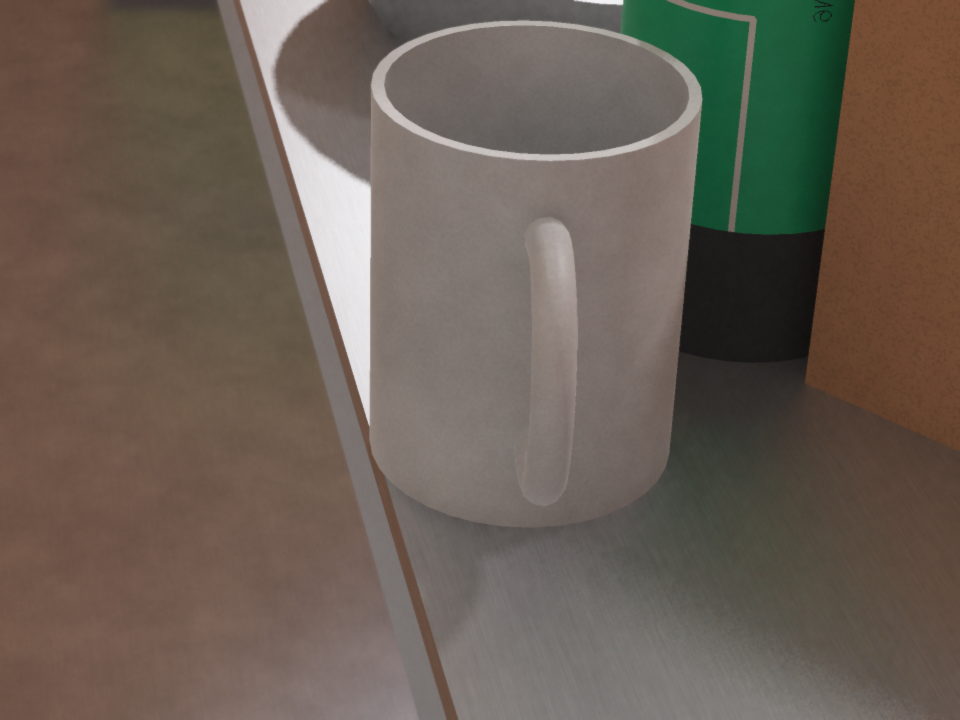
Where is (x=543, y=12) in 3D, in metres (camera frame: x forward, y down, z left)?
(0.697, -0.112, -0.021)

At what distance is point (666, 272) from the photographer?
0.504 m

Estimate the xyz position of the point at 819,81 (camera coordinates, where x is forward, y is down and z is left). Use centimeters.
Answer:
(54.8, -7.1, -8.6)

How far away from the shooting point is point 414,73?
524 millimetres

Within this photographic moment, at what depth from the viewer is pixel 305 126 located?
27.85 inches

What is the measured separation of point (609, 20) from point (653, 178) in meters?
0.221

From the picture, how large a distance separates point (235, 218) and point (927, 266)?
1.559 m

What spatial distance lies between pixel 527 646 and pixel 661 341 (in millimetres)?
82

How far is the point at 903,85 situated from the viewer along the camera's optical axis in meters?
0.525

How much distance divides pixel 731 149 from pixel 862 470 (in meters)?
0.089

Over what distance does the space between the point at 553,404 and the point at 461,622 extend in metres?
0.062

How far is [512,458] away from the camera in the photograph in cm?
51.3

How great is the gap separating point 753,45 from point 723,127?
0.024 metres

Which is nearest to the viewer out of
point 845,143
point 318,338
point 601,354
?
point 601,354

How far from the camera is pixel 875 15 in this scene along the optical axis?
522mm

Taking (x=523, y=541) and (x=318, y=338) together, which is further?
(x=318, y=338)

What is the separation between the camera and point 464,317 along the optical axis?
1.626 ft

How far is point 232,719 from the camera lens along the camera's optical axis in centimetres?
145.6

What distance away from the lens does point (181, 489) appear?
5.510 ft

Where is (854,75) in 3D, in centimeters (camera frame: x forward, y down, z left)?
(53.3, -7.0, -9.3)

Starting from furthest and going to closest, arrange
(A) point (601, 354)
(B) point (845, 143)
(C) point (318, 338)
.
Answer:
(C) point (318, 338) → (B) point (845, 143) → (A) point (601, 354)

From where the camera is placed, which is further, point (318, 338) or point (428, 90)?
point (318, 338)
